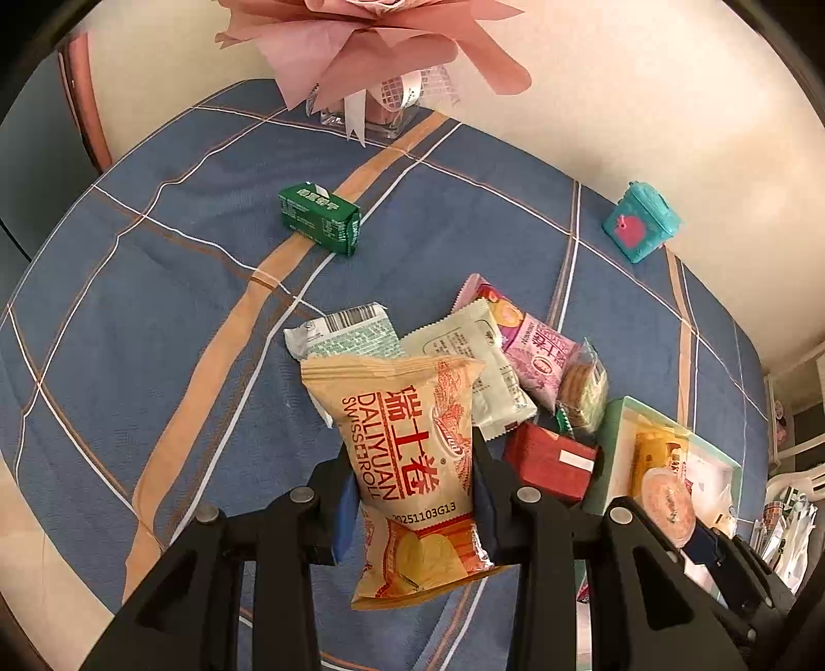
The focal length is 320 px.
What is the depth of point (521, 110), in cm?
33.7
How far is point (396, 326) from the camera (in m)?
0.232
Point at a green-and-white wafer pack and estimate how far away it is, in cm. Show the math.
Pixel: (342, 330)
Edge pixels: (284, 333), (393, 330)
Size in the image = √((393 − 284)² + (333 − 330)²) = 109 px
True size ≈ 7.3 cm
Distance = focal length × true size ÷ size in the image = 320 × 7.3 ÷ 109 = 21.4 cm
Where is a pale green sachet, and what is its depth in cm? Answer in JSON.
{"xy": [479, 372], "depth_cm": 11.6}
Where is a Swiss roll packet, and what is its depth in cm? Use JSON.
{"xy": [412, 474], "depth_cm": 8.9}
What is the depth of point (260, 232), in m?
0.240
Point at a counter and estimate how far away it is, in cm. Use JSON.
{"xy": [154, 309], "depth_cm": 19.5}
